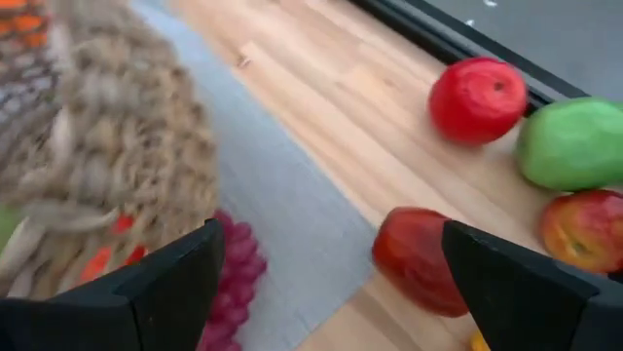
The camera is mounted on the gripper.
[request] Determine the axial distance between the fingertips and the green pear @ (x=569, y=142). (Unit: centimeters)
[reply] Ignoring sideways offset, the green pear @ (x=569, y=142) is ahead of the fingertips along the gripper's axis by 14.8 cm.
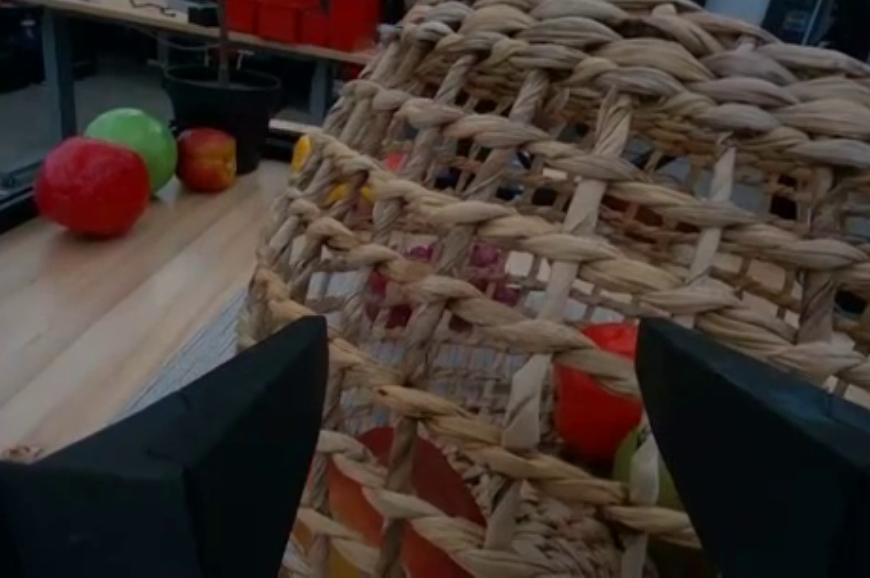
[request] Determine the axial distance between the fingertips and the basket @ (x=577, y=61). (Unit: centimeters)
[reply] Ignoring sideways offset, the basket @ (x=577, y=61) is ahead of the fingertips along the gripper's axis by 7.3 cm.
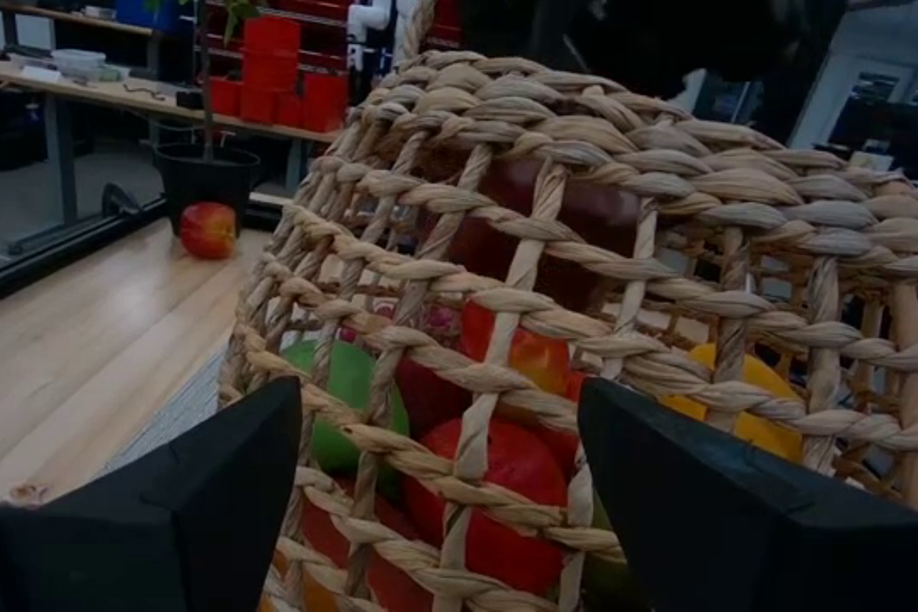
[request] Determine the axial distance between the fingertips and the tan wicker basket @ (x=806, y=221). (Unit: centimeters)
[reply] Ignoring sideways offset, the tan wicker basket @ (x=806, y=221) is ahead of the fingertips along the gripper's axis by 4.7 cm.
